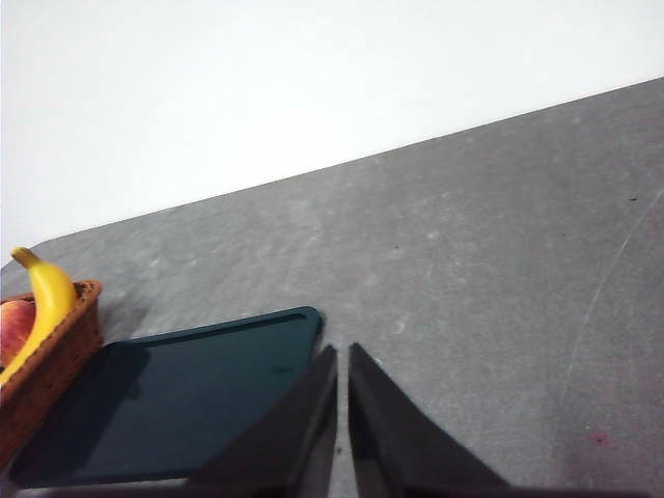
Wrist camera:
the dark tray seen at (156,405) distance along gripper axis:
23.1 cm
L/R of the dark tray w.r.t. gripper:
left
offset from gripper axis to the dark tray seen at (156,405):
left by 16.2 cm, down by 20.7 cm
